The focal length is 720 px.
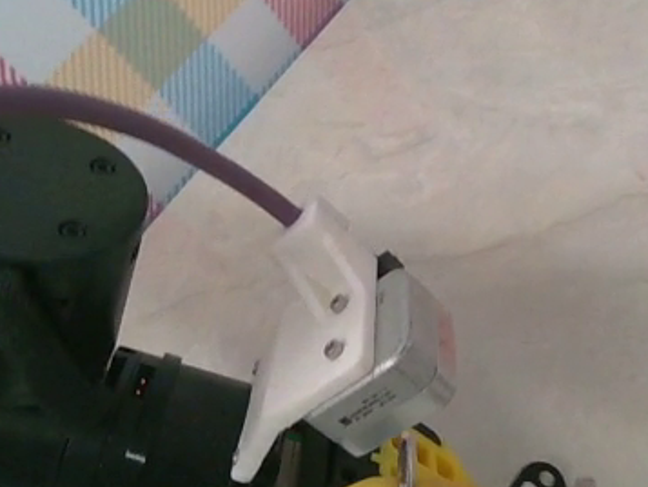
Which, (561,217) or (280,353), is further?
(561,217)

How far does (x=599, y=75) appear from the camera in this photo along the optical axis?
462 mm

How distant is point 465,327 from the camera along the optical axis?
391 millimetres

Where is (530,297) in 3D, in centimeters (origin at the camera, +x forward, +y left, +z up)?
(37.5, -11.2, -2.9)

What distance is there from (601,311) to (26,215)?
265mm

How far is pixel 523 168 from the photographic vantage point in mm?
451

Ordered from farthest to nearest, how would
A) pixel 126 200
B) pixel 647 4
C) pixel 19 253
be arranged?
pixel 647 4
pixel 126 200
pixel 19 253

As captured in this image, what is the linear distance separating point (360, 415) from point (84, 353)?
0.078m

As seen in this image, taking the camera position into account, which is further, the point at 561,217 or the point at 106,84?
the point at 106,84

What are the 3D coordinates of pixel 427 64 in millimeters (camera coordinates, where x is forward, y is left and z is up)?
(626, -92, 158)

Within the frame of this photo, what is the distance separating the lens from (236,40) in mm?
858

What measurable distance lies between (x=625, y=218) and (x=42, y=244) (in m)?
0.298

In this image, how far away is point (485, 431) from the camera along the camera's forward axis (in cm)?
33.8

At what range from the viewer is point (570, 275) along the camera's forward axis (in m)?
0.367

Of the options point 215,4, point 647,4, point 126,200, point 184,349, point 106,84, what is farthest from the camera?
point 215,4

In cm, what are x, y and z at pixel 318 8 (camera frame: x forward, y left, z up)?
(91.2, 0.5, 29.8)

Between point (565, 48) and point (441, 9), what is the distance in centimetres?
20.1

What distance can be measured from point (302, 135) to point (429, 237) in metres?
0.261

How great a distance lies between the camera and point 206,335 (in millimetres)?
557

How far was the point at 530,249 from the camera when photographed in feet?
1.305

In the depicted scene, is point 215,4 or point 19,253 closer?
point 19,253

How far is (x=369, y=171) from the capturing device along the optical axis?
0.567 m

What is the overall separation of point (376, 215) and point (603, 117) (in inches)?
6.76
